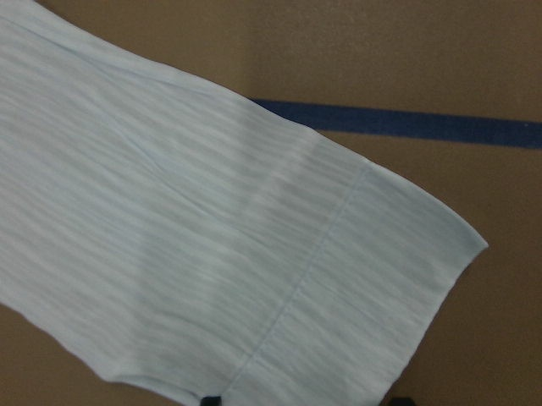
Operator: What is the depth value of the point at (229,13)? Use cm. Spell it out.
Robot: sixteen centimetres
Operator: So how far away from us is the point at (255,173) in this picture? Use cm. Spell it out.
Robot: fifteen centimetres
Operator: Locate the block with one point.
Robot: not visible
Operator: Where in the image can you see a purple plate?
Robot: no purple plate in view
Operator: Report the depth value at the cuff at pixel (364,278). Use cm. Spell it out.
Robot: fifteen centimetres
